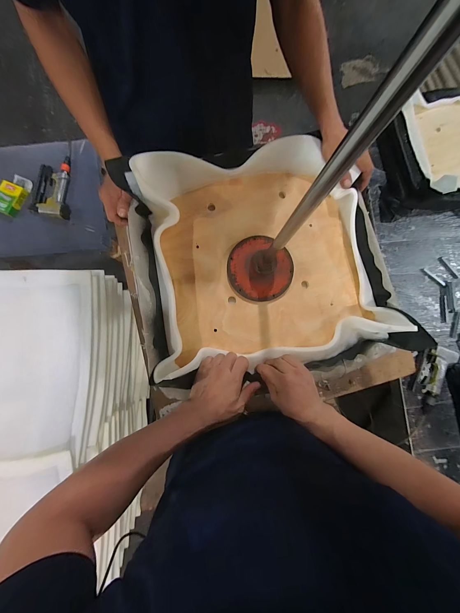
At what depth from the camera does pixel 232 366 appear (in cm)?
46.8

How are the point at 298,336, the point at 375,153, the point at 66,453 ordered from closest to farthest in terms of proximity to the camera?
the point at 298,336 → the point at 66,453 → the point at 375,153

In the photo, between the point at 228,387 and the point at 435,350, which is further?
the point at 435,350

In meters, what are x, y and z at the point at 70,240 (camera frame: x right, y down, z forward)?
(-0.615, -0.254, 0.935)

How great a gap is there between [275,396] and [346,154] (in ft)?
1.256

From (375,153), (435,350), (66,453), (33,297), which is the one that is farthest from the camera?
(375,153)

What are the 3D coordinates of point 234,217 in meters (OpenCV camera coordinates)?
(0.010, -0.205, 0.558)

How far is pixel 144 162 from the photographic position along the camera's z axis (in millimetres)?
464

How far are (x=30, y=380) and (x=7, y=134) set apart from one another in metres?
1.847

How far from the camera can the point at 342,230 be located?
58.0cm

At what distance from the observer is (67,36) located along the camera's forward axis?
1.408ft

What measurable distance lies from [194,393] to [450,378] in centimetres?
95.2

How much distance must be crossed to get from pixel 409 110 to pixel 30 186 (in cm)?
139.4

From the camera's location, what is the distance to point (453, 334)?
2.999 ft

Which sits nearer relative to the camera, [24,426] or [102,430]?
[24,426]

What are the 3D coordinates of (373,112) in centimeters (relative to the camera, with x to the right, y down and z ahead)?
(9.3, -12.6, 15.7)

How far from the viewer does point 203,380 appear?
0.457 m

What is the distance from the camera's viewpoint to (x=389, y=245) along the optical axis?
939mm

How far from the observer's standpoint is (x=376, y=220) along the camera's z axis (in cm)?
95.5

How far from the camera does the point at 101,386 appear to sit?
856 mm

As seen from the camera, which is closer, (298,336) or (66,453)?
(298,336)

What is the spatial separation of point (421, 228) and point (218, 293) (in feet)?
3.048

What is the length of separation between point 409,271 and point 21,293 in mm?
1368
